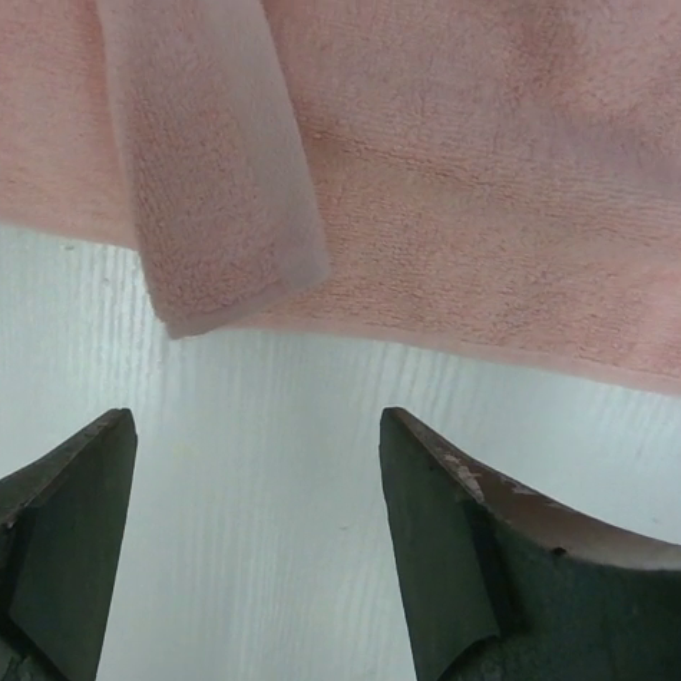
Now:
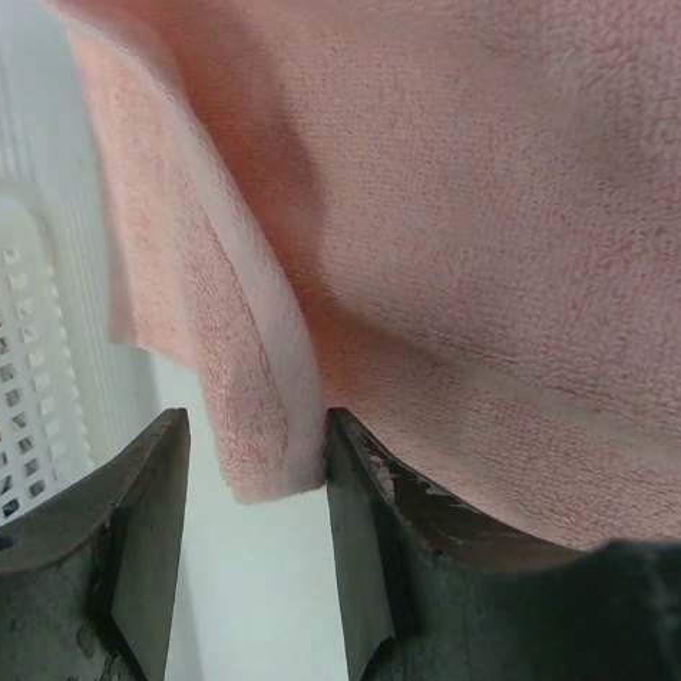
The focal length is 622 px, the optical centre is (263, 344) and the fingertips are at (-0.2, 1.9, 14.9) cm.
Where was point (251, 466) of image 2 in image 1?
[236, 283]
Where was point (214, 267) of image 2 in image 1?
[198, 77]
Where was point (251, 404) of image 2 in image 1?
[233, 221]
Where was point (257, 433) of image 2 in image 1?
[241, 248]
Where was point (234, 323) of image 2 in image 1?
[215, 138]
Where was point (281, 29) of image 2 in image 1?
out of view
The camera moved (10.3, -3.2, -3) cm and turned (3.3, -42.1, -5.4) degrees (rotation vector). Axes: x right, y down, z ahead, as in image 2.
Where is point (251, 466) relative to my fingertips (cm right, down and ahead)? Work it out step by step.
Same point in image 1: (236, 283)
Lens distortion: small
With the camera's turn undone = (236, 283) rotated by (-3.3, 42.1, 5.4) degrees = (783, 332)
Disparity in x = 783 − 251 = 532 px
Pixels from centre = 783 − 263 = 520 px
Depth = (focal length × move right − pixels from centre × move ahead) ÷ disparity = (622 × 10.3 − 520 × (-3)) ÷ 532 = (6406.6 − (-1560)) ÷ 532 = 7966.6 ÷ 532 = 15.0 cm
Right of the camera = (x − centre x) × depth ÷ focal length = (251 − 263) × 15.0 ÷ 622 = -0.3 cm
Down from the camera = (y − centre y) × depth ÷ focal length = (466 − 344) × 15.0 ÷ 622 = 2.9 cm
From the fingertips = (right, down, depth) − fingertips = (-0.3, 2.9, 15.0) − (-0.2, 1.9, 14.9) = (-0.1, 1.0, 0.1) cm
If I closed now, would that point be between the fingertips? yes
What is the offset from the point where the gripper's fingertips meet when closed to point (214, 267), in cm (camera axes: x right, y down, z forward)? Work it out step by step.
Same point in image 1: (198, 77)
Lens distortion: small
With the camera's turn undone = (198, 77) rotated by (-3.3, 42.1, 5.4) degrees = (745, 80)
Disparity in x = 745 − 214 = 531 px
Pixels from centre = 745 − 263 = 482 px
Depth = (focal length × move right − pixels from centre × move ahead) ÷ disparity = (622 × 10.3 − 482 × (-3)) ÷ 531 = (6406.6 − (-1446)) ÷ 531 = 7852.6 ÷ 531 = 14.8 cm
Right of the camera = (x − centre x) × depth ÷ focal length = (214 − 263) × 14.8 ÷ 622 = -1.2 cm
Down from the camera = (y − centre y) × depth ÷ focal length = (267 − 344) × 14.8 ÷ 622 = -1.8 cm
From the fingertips = (right, down, depth) − fingertips = (-1.2, -1.8, 14.8) − (-0.2, 1.9, 14.9) = (-1.0, -3.7, -0.1) cm
If I closed now, would that point be between the fingertips? no
